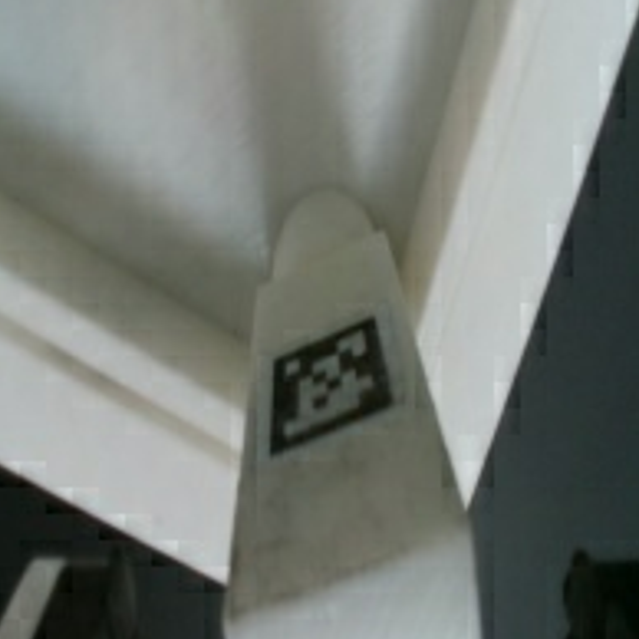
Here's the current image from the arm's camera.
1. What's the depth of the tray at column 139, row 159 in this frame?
The camera is 0.146 metres from the tray at column 139, row 159.
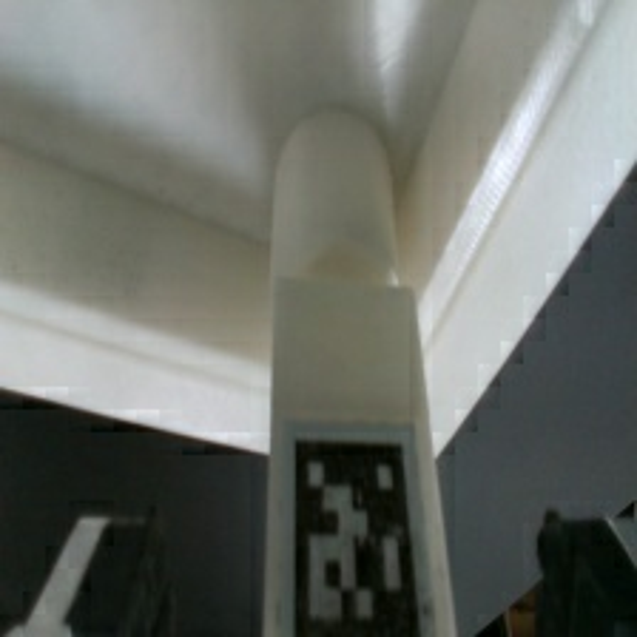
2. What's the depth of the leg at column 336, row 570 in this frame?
The camera is 0.074 metres from the leg at column 336, row 570.
